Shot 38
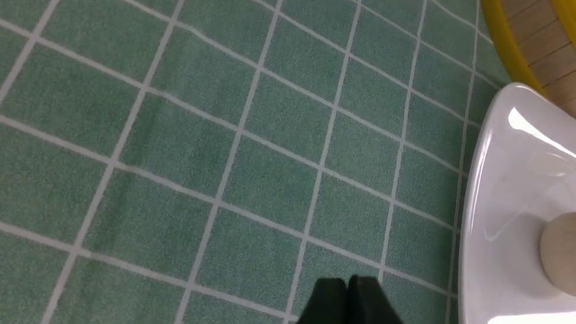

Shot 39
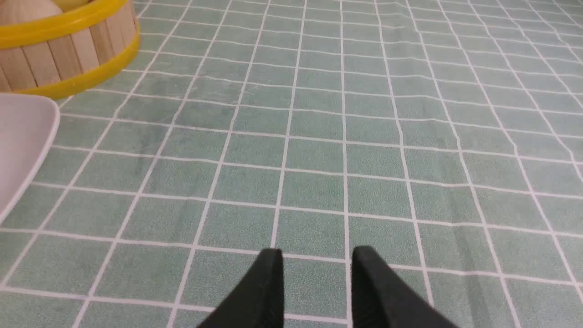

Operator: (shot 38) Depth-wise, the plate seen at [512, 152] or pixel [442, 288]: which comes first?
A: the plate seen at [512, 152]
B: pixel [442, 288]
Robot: B: pixel [442, 288]
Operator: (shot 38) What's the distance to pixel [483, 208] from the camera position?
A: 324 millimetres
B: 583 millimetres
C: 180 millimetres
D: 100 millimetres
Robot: A: 324 millimetres
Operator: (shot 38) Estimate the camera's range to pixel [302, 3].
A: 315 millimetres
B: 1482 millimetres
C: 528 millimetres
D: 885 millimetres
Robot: A: 315 millimetres
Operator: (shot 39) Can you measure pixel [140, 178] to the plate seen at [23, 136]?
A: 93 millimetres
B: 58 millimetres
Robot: A: 93 millimetres
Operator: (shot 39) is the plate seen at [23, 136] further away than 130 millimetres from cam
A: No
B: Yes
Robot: B: Yes
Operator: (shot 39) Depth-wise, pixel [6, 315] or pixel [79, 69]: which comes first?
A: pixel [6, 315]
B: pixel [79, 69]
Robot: A: pixel [6, 315]
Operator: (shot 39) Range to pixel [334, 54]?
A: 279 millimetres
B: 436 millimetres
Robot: B: 436 millimetres
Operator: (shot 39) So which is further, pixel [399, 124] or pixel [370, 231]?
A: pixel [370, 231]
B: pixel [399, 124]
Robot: B: pixel [399, 124]
